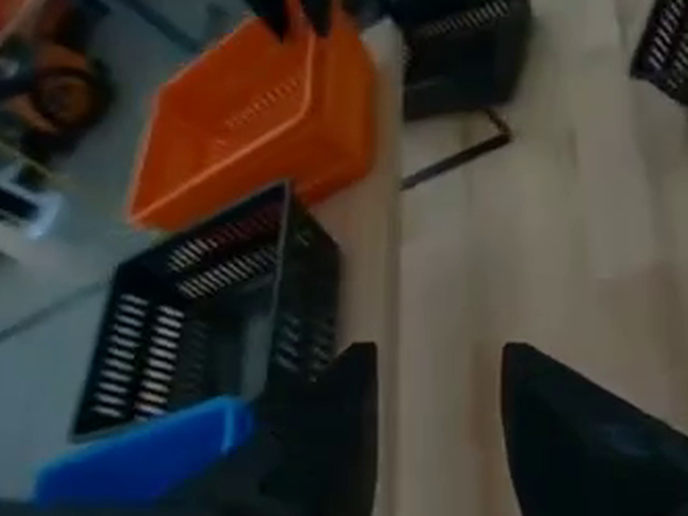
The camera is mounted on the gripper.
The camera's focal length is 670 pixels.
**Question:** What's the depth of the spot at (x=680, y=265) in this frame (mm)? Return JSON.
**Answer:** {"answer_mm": 381}

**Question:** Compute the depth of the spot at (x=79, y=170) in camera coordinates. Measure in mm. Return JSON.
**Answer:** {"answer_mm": 3870}

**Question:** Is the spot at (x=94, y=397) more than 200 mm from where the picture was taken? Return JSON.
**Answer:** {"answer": true}

